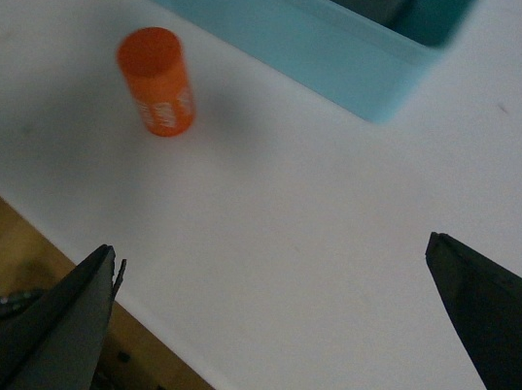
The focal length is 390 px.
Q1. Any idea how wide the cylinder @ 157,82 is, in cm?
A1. I'd estimate 4.2 cm.

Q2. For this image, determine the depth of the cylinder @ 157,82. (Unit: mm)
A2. I'd say 257 mm.

